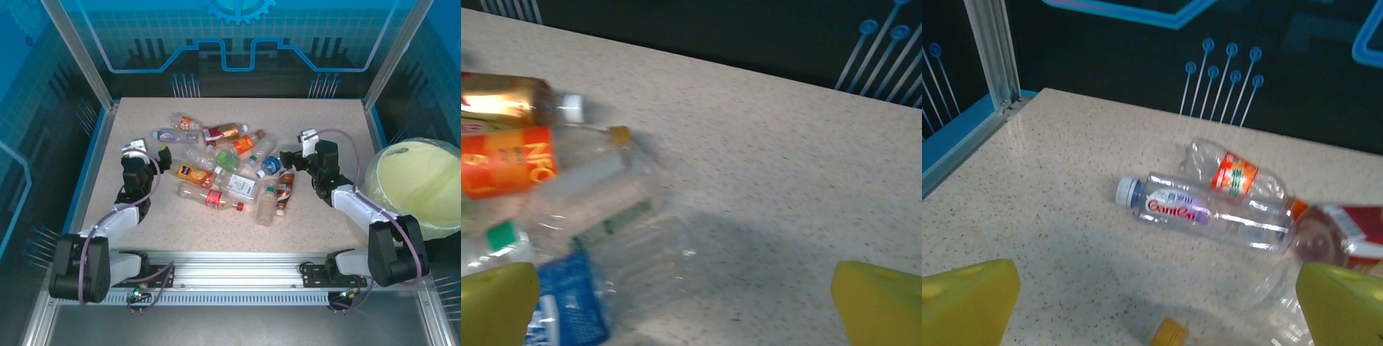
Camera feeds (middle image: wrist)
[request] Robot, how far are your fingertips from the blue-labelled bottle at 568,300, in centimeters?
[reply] The separation between the fingertips and the blue-labelled bottle at 568,300 measures 11.4 centimeters.
